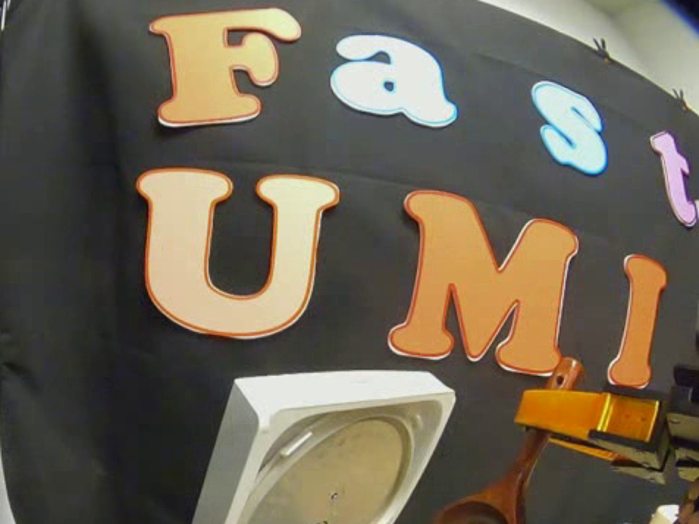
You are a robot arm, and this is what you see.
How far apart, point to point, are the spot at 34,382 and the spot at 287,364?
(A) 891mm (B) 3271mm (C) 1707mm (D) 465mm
(D) 465mm
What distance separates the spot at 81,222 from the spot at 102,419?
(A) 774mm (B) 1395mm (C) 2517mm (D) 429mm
(D) 429mm
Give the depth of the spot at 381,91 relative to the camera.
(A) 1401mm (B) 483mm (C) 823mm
(C) 823mm
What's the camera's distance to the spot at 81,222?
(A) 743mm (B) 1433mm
(A) 743mm
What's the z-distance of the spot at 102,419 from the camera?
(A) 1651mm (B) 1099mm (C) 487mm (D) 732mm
(D) 732mm
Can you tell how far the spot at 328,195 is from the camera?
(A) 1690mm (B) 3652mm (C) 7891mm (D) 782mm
(D) 782mm
